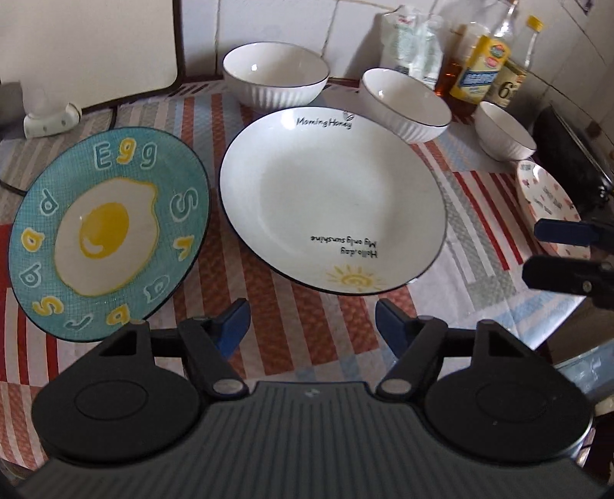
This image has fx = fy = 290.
which is deeper the striped cloth seen at x=292, y=346 or the big white plate seen at x=332, y=199
Return JSON.
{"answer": "big white plate"}
Tell me the distance between the camera and the egg plate seen at x=109, y=234. Answer in centimeters. Return JSON.
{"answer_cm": 19.7}
how far away is the spot at x=180, y=243 from the camera in this shot
Answer in centimeters. Return JSON.
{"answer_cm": 20.1}
From the camera, how far is the spot at x=180, y=179, in centimeters? Return JSON.
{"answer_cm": 22.3}
